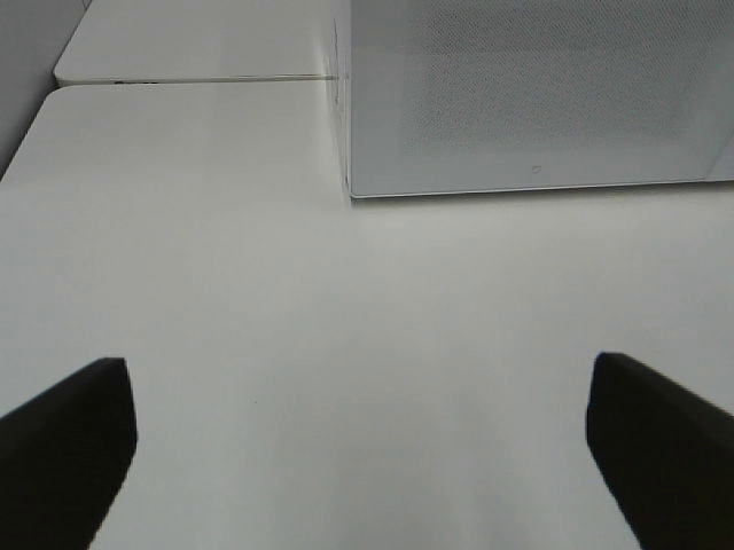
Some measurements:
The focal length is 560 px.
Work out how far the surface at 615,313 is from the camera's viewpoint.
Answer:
0.431 metres
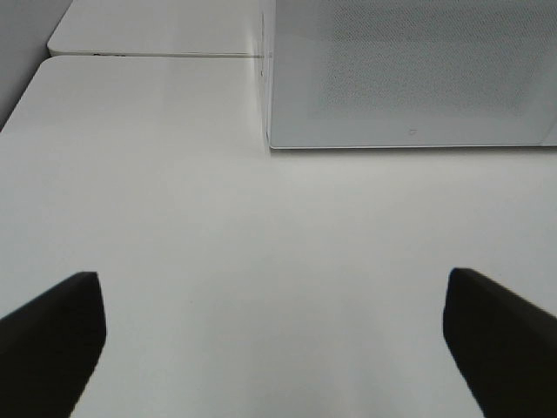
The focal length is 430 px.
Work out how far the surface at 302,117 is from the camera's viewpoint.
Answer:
0.485 metres
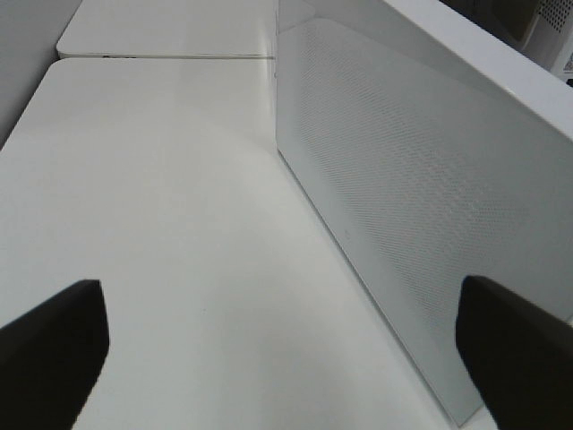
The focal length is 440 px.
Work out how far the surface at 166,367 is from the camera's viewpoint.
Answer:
0.362 metres
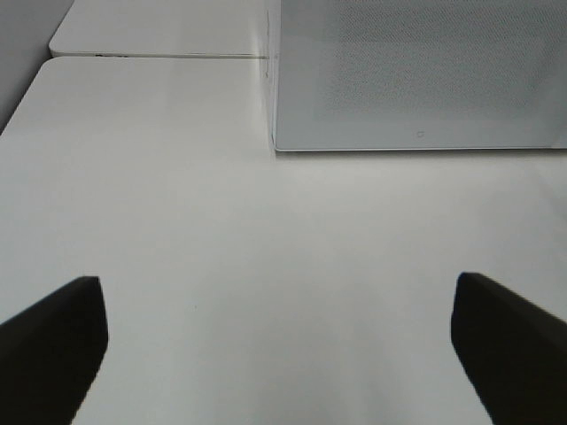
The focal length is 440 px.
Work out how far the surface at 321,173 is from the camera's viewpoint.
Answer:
0.515 metres
